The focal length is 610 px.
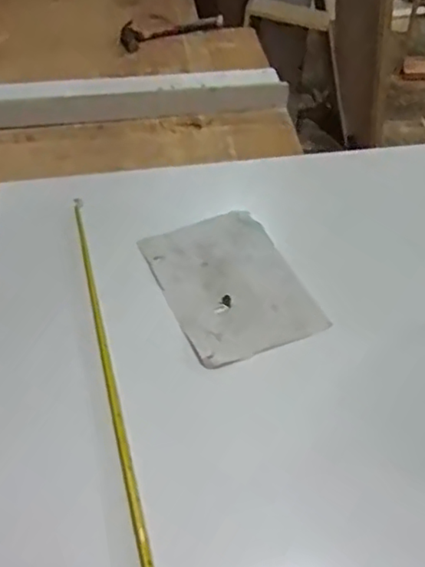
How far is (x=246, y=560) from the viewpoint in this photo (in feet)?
2.88

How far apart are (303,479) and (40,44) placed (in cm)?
123.8

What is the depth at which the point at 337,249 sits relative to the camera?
3.361 feet

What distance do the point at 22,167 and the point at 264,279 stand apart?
545mm

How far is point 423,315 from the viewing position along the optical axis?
0.98 metres

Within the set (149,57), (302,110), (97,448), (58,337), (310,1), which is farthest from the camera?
(302,110)

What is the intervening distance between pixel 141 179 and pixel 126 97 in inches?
11.58

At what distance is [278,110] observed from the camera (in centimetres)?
129.6

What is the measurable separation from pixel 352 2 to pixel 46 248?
1.83m

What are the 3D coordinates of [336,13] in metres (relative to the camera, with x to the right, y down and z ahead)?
(0.484, -1.053, 2.372)

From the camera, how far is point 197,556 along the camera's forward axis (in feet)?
2.86

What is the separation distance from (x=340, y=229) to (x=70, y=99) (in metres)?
0.65

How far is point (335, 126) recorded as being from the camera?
2.59m

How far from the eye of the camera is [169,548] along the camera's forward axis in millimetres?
865

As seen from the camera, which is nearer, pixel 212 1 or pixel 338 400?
pixel 338 400

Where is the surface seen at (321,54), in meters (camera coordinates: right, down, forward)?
(0.428, -0.904, 2.397)

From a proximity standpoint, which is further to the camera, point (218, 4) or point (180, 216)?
point (218, 4)

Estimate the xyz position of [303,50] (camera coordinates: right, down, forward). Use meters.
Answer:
(0.341, -0.874, 2.282)

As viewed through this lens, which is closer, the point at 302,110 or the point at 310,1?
the point at 310,1

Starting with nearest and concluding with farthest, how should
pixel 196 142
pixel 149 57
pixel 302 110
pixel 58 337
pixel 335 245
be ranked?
1. pixel 58 337
2. pixel 335 245
3. pixel 196 142
4. pixel 149 57
5. pixel 302 110

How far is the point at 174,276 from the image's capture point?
96.7cm

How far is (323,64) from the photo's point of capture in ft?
7.94

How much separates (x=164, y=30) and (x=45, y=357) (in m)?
1.01
